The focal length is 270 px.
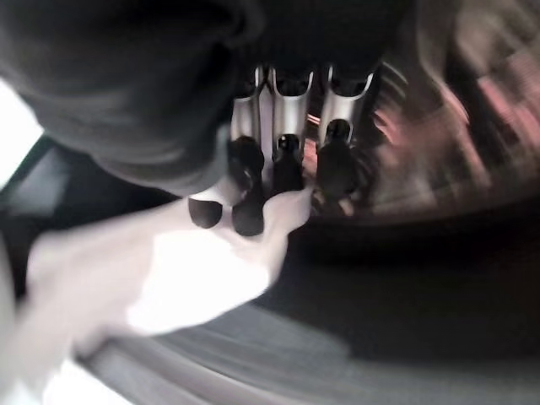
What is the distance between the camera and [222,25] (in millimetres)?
53

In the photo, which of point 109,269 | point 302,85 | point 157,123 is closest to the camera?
point 157,123

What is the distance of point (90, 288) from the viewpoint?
155mm

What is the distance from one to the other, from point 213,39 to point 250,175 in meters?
0.06

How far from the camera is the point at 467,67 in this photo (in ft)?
0.40

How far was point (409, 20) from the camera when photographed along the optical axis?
12.0cm

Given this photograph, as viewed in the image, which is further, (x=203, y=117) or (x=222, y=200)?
(x=222, y=200)

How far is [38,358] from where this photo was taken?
15.8 centimetres

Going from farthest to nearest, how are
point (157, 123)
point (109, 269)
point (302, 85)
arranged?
point (109, 269)
point (302, 85)
point (157, 123)

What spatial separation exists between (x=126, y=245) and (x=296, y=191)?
9.8 cm

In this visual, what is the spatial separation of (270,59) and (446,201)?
127mm

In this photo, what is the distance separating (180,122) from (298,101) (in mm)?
74

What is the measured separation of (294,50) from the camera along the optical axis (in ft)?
0.25

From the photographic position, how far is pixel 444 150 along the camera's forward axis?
0.459 feet

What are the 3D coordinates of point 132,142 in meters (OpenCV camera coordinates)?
(-0.028, -0.017, 0.060)

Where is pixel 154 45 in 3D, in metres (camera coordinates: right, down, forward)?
(-0.018, -0.029, 0.046)

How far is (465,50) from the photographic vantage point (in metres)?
0.12

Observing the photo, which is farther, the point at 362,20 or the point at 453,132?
the point at 453,132

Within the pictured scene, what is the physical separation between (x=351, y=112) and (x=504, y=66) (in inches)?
3.07

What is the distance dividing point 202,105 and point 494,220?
6.23 inches

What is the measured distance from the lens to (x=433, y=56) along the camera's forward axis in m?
0.12

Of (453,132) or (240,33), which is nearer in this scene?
(240,33)

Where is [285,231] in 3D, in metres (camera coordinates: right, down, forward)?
(0.013, 0.008, 0.125)
